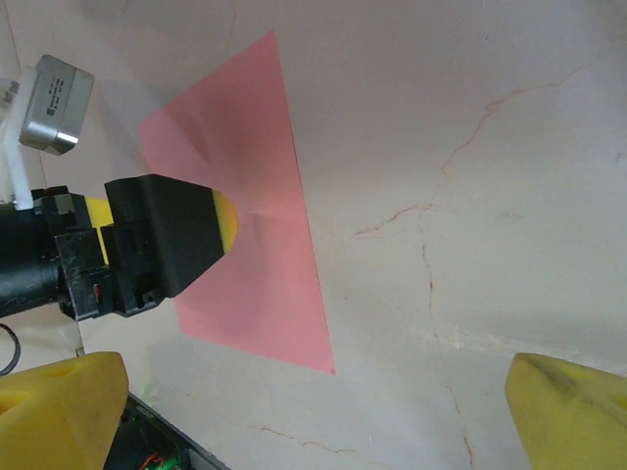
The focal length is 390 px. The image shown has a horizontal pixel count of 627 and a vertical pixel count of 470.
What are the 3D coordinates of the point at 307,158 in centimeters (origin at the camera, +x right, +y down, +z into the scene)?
(-0.2, -4.1, 20.5)

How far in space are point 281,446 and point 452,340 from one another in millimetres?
176

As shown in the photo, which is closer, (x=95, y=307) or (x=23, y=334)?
(x=95, y=307)

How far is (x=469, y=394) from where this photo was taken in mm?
165

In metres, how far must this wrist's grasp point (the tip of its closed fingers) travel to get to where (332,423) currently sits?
0.161

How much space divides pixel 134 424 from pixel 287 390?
310 mm

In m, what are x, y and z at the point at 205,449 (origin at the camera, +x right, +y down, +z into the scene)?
(-0.105, 0.213, 0.378)

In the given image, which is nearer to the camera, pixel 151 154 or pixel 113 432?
pixel 113 432

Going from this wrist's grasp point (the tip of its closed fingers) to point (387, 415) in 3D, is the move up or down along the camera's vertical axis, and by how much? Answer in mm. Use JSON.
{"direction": "down", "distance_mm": 61}

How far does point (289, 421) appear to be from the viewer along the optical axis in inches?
10.43

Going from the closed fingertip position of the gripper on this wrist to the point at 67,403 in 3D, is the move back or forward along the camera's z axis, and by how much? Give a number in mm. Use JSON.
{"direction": "back", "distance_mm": 20}

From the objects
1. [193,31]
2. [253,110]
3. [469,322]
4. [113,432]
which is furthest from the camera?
[193,31]

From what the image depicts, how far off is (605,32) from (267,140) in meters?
0.159

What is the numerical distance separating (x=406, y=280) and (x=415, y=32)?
0.104 metres

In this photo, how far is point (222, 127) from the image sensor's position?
0.253 m

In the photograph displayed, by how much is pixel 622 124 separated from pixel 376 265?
4.21 inches

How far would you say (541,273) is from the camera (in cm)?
13.7

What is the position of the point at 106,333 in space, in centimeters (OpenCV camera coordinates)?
(-29.5, 14.1, 54.8)

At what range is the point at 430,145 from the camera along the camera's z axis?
0.157 metres

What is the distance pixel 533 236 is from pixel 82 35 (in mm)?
456

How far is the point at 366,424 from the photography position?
0.698 feet

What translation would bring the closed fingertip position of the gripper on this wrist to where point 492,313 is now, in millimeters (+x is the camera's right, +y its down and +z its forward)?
(70, -2, 58)

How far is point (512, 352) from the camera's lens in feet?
0.489

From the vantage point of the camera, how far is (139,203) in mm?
178

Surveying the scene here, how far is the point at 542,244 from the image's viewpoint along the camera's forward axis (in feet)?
0.442

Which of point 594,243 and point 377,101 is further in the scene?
point 377,101

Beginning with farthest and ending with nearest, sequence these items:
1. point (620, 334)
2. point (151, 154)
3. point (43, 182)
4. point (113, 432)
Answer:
point (43, 182) > point (151, 154) > point (620, 334) > point (113, 432)
